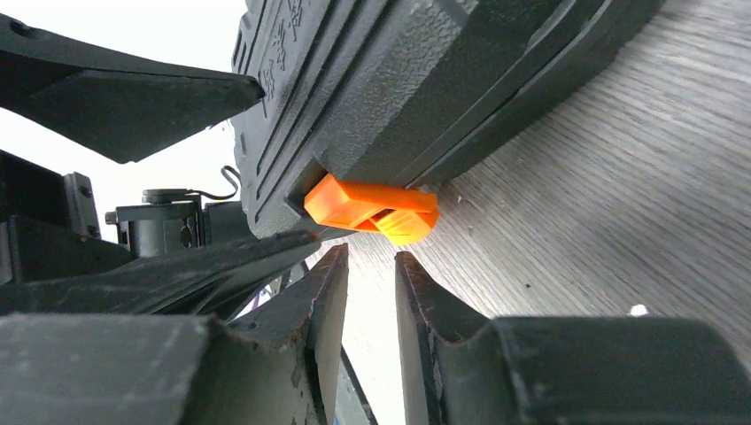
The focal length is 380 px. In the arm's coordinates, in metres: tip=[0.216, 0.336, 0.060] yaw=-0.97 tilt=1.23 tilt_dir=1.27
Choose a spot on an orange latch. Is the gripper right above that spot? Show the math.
Orange latch: pixel (379, 208)
Going straight down, the gripper lands at: (369, 257)
Gap right in the image ≈ 0.003 m
Gap up in the image ≈ 0.019 m
Image right, in the arm's axes = (cos(yaw), sin(yaw)) = (cos(-0.97), sin(-0.97)) = (0.565, -0.825)
Image up, in the arm's axes = (-sin(yaw), cos(yaw)) = (0.825, 0.565)
Move = gap right × image right + gap up × image up = 0.003 × (0.565, -0.825) + 0.019 × (0.825, 0.565) = (0.017, 0.008) m
Goal = tip + move = (0.216, 0.336) + (0.017, 0.008) = (0.233, 0.344) m
Length of the move = √(0.017² + 0.008²) = 0.019 m
Lined up (within 0.02 m)? 0.019 < 0.02, so yes
